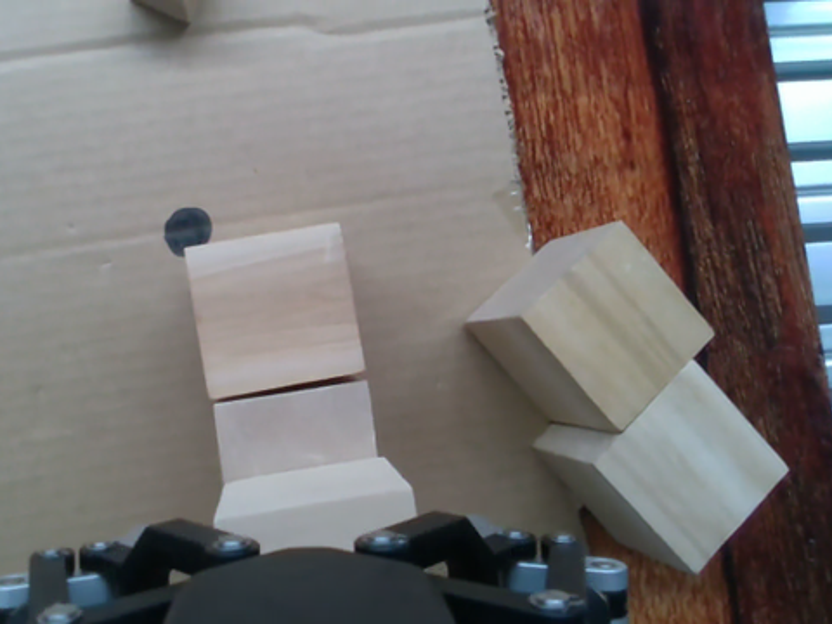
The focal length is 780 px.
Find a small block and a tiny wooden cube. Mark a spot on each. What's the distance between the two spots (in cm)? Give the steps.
Small block: pixel (671, 479), depth ≈ 30.6 cm
Tiny wooden cube: pixel (590, 328), depth ≈ 30.4 cm
Gap across the image ≈ 6.7 cm
Depth gap = 30.6 − 30.4 = 0.2 cm
Straight-line distance = √(gap across the image² + depth gap²) = √(6.7² + 0.2²) = 6.7 cm
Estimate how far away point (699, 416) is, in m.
0.309
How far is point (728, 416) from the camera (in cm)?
31.1
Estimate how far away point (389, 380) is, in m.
0.357
